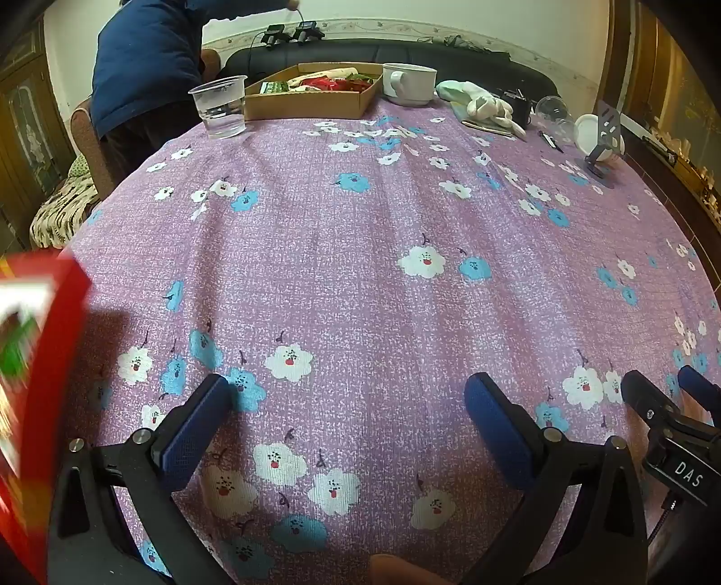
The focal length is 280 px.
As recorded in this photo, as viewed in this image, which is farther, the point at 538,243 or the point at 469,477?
the point at 538,243

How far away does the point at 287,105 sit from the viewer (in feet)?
0.955

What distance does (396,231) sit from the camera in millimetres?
164

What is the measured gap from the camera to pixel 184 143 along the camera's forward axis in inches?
10.46

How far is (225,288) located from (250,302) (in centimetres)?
1.8

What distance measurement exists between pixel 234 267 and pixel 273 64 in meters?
1.419

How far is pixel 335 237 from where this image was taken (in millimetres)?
161

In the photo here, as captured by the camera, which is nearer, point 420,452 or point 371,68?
point 420,452

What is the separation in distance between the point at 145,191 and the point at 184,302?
17.0 centimetres

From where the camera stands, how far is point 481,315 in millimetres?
130

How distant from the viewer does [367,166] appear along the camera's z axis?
8.24 inches

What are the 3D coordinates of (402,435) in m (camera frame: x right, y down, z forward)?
(0.021, 0.055, 0.098)

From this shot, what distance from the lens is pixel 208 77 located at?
1013 mm

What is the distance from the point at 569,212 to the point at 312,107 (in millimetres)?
314

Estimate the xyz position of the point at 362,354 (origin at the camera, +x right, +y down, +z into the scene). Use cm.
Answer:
(0.7, 2.5, 11.9)

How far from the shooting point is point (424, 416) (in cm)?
10.2

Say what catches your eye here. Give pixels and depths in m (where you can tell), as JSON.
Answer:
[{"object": "brown cardboard tray", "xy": [311, 106], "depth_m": 0.289}, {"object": "white cloth", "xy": [478, 101], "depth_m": 0.287}, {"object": "white mug", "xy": [408, 83], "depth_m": 0.305}, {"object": "purple flowered tablecloth", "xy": [361, 270], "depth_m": 0.147}, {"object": "red snack box", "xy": [32, 383]}]

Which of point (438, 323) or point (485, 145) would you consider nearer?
point (438, 323)
